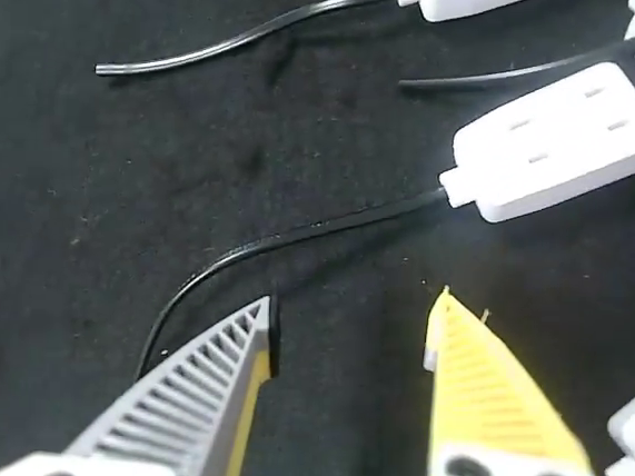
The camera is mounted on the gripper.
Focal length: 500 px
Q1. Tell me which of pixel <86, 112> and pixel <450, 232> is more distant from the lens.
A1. Pixel <86, 112>.

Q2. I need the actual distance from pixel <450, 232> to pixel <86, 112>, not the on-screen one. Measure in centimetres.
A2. Approx. 16.2cm.

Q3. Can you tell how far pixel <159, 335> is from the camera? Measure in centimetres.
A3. Approx. 17.6cm.

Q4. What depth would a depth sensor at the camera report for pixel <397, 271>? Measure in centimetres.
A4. Approx. 16.4cm.

